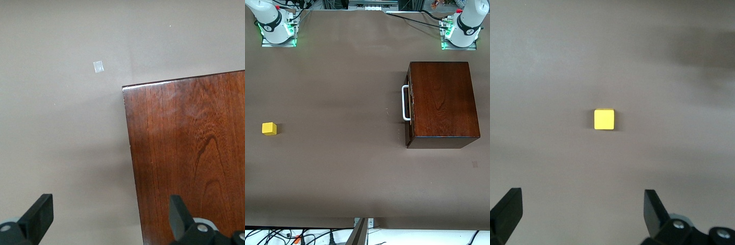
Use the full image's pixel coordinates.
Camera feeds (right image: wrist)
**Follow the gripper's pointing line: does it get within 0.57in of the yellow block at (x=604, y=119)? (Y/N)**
N.

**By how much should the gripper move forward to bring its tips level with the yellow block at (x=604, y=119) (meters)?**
0.373

